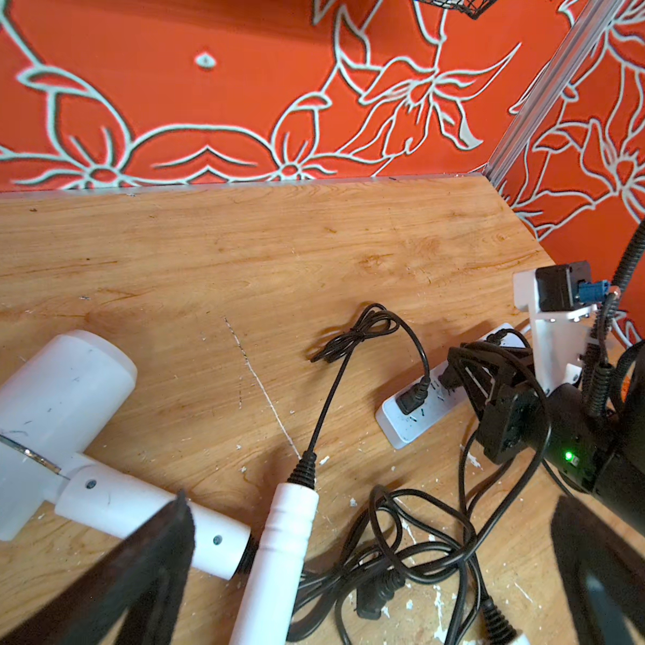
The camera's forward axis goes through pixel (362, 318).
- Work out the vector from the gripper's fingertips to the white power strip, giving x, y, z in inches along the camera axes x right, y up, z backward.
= (1.2, -2.1, -10.1)
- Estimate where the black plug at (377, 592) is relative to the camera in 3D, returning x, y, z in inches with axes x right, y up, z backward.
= (0.2, -7.8, -10.7)
